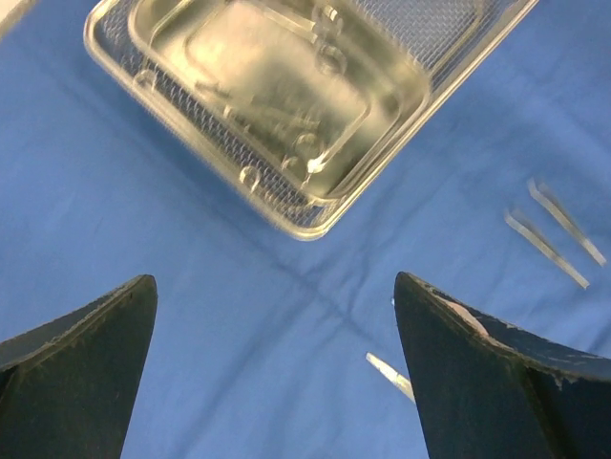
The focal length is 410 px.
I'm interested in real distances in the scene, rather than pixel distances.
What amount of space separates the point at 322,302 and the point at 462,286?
14.1 centimetres

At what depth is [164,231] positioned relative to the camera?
0.368 m

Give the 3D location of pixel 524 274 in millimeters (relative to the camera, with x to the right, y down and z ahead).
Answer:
(219, 46, 427)

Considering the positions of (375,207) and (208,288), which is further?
(375,207)

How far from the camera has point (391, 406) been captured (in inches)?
15.47

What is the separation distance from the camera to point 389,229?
405 mm

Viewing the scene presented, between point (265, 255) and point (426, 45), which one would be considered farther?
point (426, 45)

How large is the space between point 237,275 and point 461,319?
29.5 centimetres

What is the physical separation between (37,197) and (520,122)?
475 mm

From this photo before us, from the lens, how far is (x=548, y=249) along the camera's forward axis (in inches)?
17.07

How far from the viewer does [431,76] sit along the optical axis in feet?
1.389

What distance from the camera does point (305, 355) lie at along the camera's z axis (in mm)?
382

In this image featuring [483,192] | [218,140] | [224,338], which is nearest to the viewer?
[218,140]

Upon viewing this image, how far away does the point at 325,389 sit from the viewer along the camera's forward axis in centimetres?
38.3

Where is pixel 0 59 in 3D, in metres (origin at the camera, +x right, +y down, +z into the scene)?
(-0.277, -0.154, 0.353)

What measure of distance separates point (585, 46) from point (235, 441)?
537mm

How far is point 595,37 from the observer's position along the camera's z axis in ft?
1.517

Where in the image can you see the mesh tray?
(279, 196)
